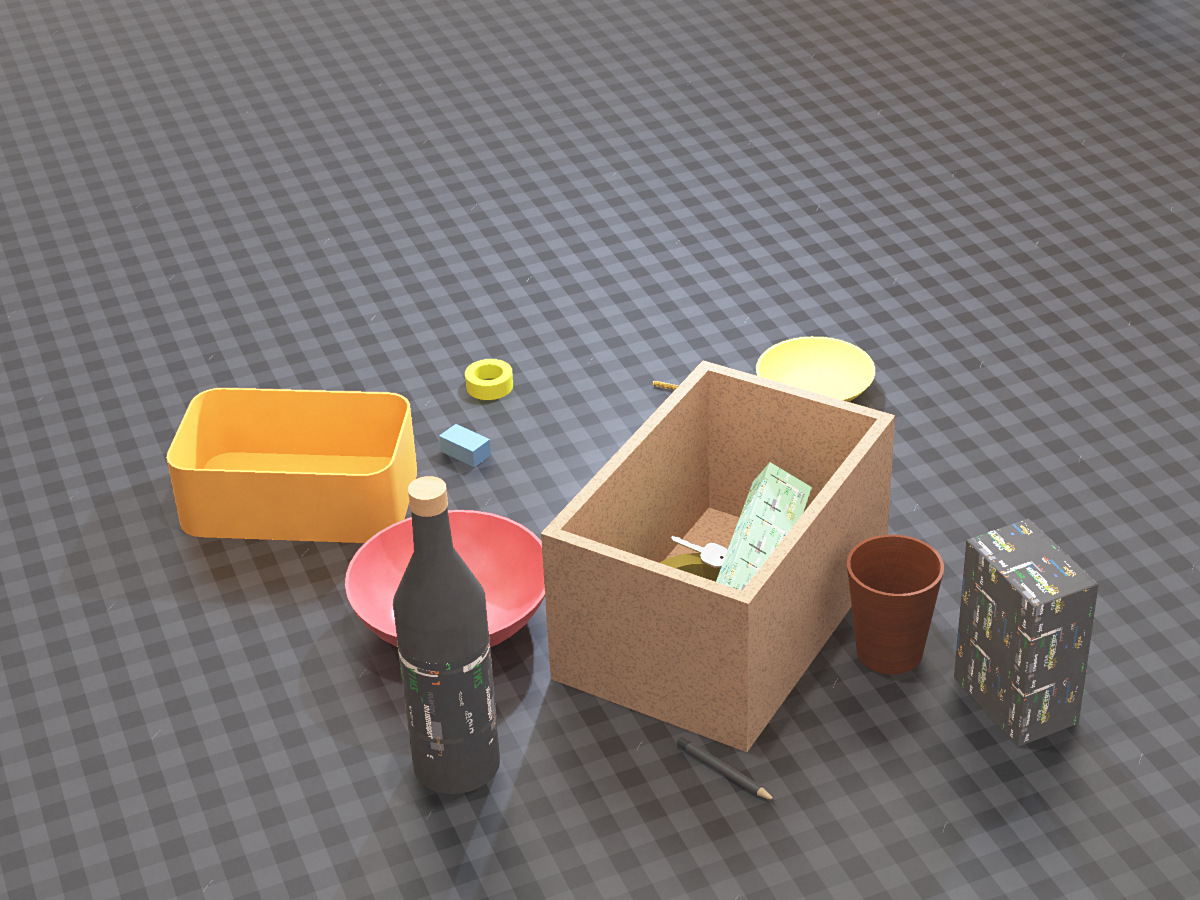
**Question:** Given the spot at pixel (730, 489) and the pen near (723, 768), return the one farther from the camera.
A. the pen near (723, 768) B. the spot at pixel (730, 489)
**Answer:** B

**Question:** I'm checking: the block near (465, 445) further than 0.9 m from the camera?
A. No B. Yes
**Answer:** B

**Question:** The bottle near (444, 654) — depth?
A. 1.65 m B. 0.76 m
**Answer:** A

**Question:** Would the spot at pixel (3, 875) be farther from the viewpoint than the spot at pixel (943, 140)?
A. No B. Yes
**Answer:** A

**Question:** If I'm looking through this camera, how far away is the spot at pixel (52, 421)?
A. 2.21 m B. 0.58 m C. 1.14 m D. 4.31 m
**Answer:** A

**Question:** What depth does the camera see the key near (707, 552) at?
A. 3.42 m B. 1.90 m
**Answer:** B

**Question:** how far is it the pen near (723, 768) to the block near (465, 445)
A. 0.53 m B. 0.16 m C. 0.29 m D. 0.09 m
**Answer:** A

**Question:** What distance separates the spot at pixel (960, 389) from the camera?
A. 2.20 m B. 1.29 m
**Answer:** A

